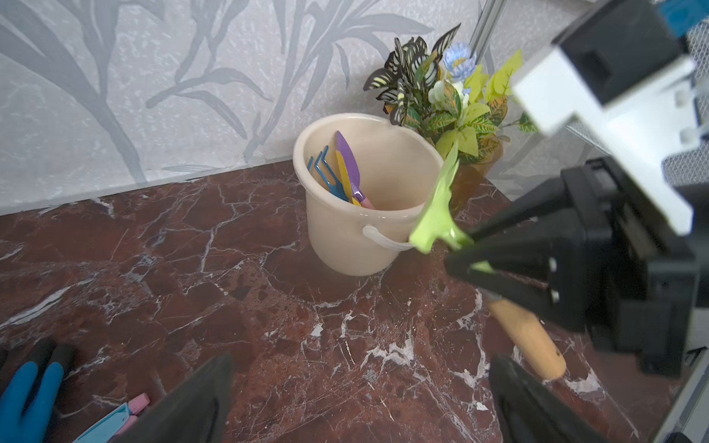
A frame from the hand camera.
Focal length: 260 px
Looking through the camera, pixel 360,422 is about 33 centimeters away.
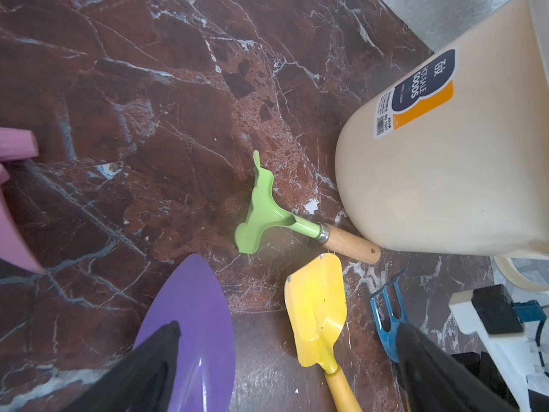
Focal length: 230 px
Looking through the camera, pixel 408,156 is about 18 centimeters away.
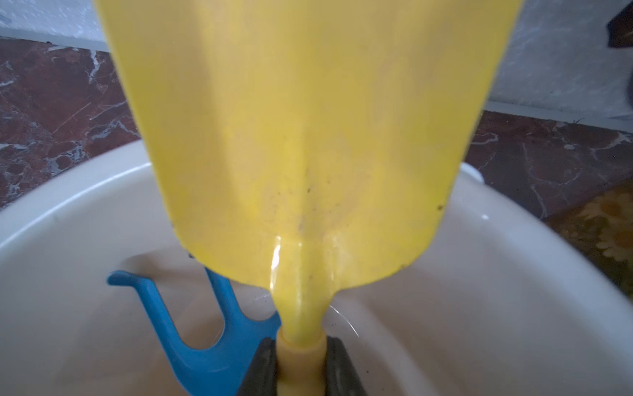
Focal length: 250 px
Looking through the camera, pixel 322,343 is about 8 centimeters away.
